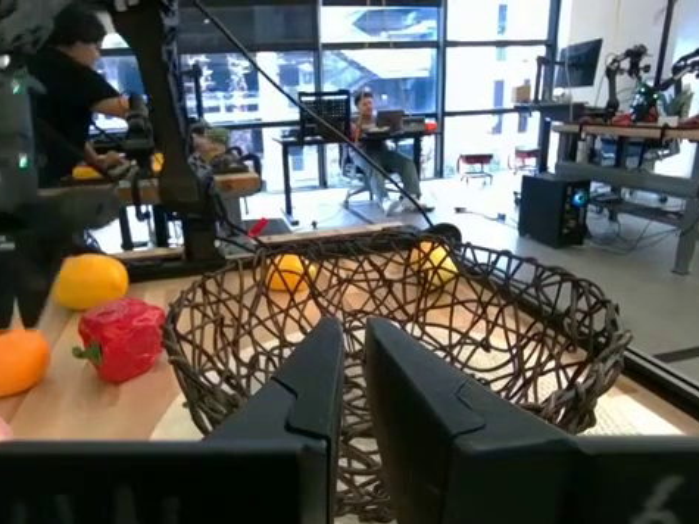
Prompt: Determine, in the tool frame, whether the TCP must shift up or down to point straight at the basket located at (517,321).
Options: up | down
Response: down

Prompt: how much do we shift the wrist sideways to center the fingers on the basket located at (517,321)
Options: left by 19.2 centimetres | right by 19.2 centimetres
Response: right by 19.2 centimetres

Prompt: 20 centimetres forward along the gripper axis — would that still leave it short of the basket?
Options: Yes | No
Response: Yes

